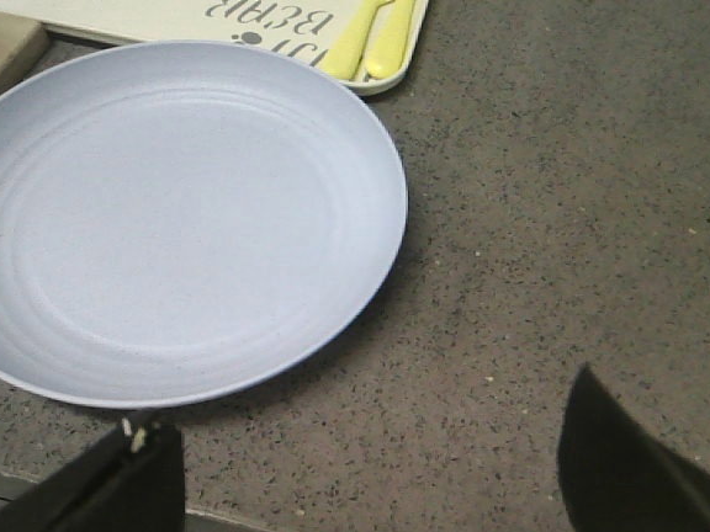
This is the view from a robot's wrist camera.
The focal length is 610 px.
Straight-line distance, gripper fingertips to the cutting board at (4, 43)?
36.8 centimetres.

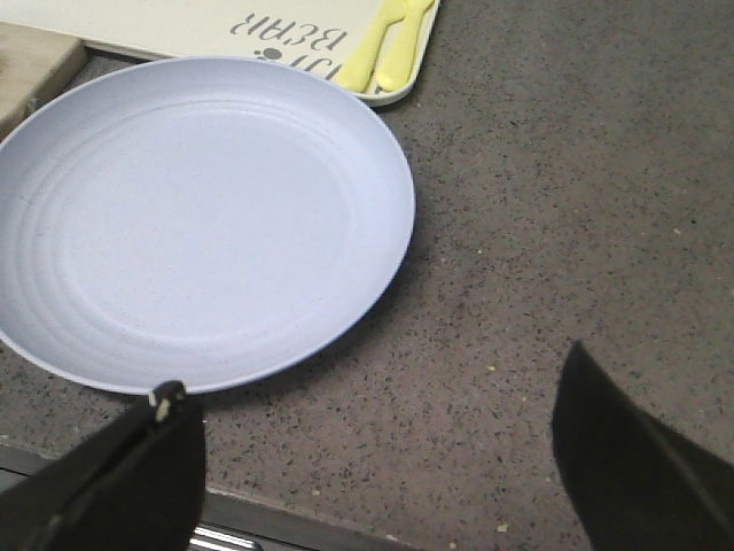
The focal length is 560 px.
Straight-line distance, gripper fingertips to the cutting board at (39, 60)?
36.7 centimetres.

